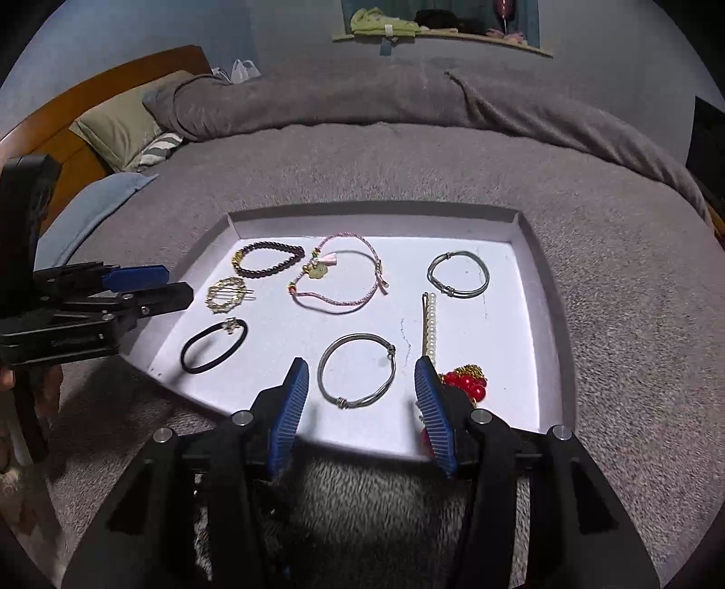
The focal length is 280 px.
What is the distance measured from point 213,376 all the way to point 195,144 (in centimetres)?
91.8

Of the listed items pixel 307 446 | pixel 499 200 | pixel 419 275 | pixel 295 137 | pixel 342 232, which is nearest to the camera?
pixel 307 446

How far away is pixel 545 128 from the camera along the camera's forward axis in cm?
40.7

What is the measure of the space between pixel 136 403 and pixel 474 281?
0.929ft

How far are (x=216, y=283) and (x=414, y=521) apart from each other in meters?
0.248

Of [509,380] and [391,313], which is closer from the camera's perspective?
[509,380]

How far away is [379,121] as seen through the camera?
0.534 m

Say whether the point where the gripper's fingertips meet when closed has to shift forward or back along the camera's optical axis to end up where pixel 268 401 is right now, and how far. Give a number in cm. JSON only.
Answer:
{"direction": "back", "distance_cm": 4.5}

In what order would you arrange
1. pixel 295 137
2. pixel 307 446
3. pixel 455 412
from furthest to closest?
pixel 295 137, pixel 307 446, pixel 455 412

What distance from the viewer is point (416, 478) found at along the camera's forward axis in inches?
4.50

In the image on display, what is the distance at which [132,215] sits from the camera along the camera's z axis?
1.416ft

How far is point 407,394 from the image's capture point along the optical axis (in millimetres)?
148

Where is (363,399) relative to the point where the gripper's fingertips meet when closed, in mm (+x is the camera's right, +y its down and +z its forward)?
(1, 20, 19)

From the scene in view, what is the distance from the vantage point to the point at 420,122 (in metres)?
0.505

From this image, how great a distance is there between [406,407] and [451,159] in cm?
36.3

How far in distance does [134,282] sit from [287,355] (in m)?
0.136

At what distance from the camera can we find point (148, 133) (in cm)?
69.4

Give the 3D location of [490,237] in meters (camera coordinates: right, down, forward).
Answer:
(0.114, -0.052, 0.219)

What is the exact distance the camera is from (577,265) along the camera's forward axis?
0.636 ft

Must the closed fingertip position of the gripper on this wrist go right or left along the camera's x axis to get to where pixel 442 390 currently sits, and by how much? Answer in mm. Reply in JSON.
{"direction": "right", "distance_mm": 28}

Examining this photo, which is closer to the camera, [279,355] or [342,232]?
[279,355]

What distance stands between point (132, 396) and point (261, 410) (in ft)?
0.594

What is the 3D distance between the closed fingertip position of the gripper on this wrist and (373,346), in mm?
46

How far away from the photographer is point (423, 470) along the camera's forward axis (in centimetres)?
11.6

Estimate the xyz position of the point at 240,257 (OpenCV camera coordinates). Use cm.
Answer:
(-11.9, -4.0, 26.1)

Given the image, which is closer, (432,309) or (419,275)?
(432,309)

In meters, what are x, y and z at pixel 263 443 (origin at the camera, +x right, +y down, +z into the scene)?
(-0.027, 0.041, 0.067)
